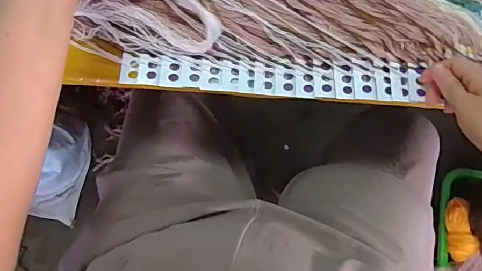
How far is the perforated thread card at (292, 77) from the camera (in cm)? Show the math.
Edges: (119, 71), (421, 86)
Real span ≈ 35.2 cm
Apparent span = √((421 − 119)² + (86 − 71)²) = 302 px
Focal length ≈ 410 px
Distance from the camera = focal length × real span ÷ apparent span = 410 × 35.2 ÷ 302 = 47.8 cm
